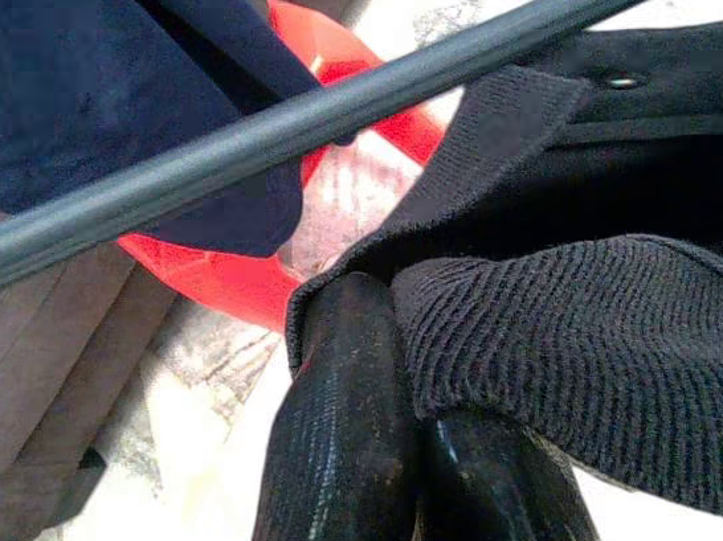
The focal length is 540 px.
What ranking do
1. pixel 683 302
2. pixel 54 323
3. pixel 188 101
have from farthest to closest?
1. pixel 54 323
2. pixel 188 101
3. pixel 683 302

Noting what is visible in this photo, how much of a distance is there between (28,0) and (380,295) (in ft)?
0.737

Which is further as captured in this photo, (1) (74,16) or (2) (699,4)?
(2) (699,4)

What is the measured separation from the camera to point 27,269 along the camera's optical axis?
0.061m

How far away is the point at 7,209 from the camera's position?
0.261 m

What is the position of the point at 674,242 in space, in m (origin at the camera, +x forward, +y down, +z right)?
(0.092, -0.005, 0.054)

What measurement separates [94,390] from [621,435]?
0.873 meters

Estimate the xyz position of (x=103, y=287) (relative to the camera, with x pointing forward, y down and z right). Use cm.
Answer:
(70.2, 2.3, -34.1)

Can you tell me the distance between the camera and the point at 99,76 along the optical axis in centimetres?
24.1

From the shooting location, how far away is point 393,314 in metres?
0.072

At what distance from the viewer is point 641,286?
0.256ft

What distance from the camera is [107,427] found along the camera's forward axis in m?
0.947

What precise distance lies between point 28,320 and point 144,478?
1.289 ft

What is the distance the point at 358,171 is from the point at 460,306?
2.564ft

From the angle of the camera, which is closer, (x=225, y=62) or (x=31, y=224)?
(x=31, y=224)

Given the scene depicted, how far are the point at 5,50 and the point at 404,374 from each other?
0.779 feet

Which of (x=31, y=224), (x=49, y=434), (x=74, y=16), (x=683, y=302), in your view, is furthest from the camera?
(x=49, y=434)

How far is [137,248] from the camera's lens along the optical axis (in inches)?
16.38

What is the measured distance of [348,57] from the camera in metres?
0.417

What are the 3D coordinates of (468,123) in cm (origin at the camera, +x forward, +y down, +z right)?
(10.0, -2.8, 2.0)

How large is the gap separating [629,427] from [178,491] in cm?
92.7

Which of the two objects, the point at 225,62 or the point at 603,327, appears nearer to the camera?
the point at 603,327

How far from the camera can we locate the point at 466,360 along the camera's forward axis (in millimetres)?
61
